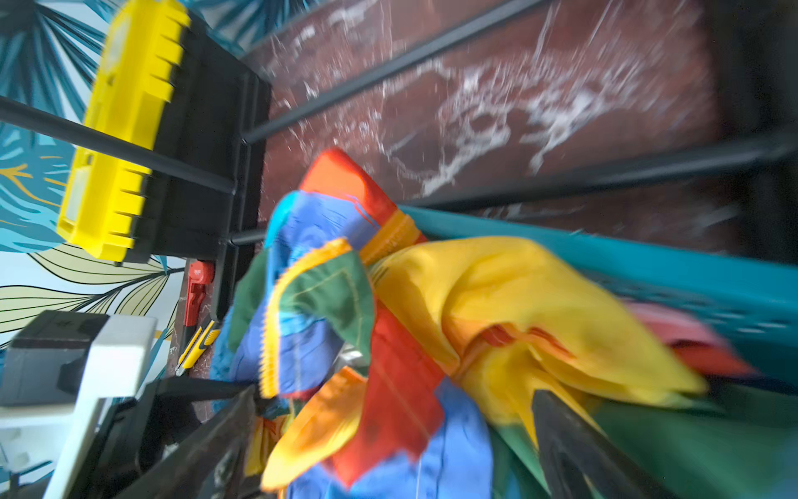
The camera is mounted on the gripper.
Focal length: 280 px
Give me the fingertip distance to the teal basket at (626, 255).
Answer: About 108 mm straight-line.
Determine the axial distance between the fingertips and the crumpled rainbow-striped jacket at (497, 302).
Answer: Around 30 mm forward.
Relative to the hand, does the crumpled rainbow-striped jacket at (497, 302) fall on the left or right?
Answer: Going by the photo, right.
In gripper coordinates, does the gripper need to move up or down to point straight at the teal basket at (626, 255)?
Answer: Go up.
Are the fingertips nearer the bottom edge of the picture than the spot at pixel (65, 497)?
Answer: No.
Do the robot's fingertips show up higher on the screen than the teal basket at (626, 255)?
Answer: No.
